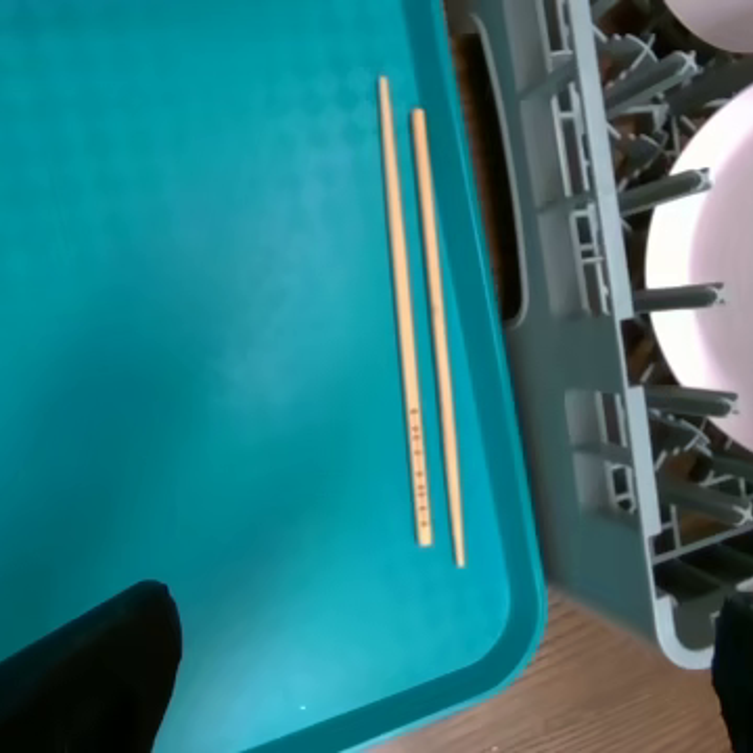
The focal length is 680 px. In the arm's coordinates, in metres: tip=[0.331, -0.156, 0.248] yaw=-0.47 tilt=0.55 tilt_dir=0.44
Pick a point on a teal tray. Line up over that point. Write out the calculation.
Teal tray: at (93, 373)
Where the gripper would land: (267, 430)
Error right in the image ≈ -0.076 m
Error up in the image ≈ 0.028 m
Image right, in the arm's axes = (cos(yaw), sin(yaw)) = (cos(-0.47), sin(-0.47)) = (0.892, -0.453)
Image up, in the arm's axes = (-sin(yaw), cos(yaw)) = (0.453, 0.892)
Move = error right · image right + error up · image up = -0.076 · (0.892, -0.453) + 0.028 · (0.453, 0.892) = (-0.055, 0.059) m
New position = tip + move = (0.331, -0.156) + (-0.055, 0.059) = (0.276, -0.097) m
Length of the move = √((-0.055)² + 0.059²) = 0.081 m
Lined up to begin with (within 0.02 m)? 0.081 ≥ 0.02, so no
